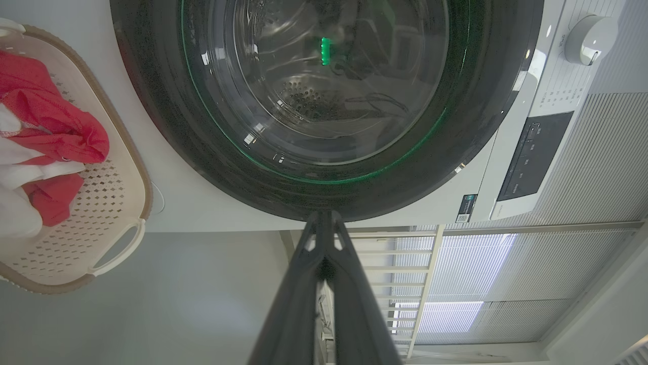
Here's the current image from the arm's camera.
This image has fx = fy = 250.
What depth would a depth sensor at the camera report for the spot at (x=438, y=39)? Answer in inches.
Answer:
11.5 inches.
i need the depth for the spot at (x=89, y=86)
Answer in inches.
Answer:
13.2 inches.
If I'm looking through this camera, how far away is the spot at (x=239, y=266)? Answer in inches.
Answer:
43.0 inches.
